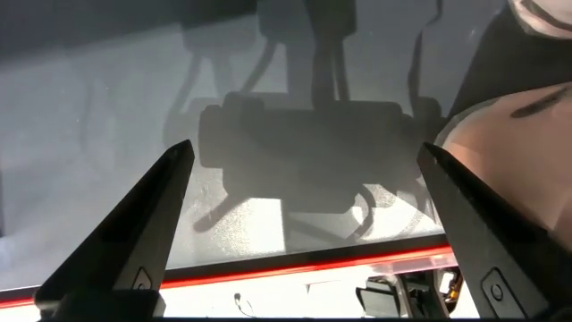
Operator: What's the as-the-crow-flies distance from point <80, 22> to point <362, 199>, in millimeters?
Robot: They're about 175 mm apart.
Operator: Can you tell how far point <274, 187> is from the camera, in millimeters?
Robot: Somewhere near 162 mm.
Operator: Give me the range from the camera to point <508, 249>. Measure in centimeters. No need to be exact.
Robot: Roughly 7 cm from the viewpoint.
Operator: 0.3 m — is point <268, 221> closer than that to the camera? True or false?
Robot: true
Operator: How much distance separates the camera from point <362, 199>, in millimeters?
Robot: Roughly 162 mm from the viewpoint.
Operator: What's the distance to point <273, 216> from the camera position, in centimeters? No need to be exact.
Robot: I'd say 17 cm.
